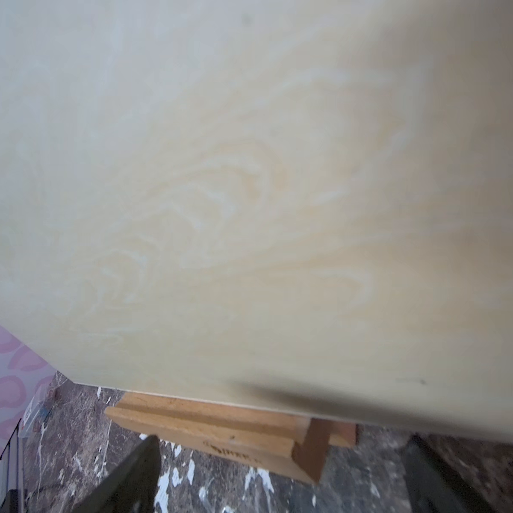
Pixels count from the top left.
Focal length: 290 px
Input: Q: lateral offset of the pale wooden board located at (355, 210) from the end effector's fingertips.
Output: Maybe 1.4 centimetres right.
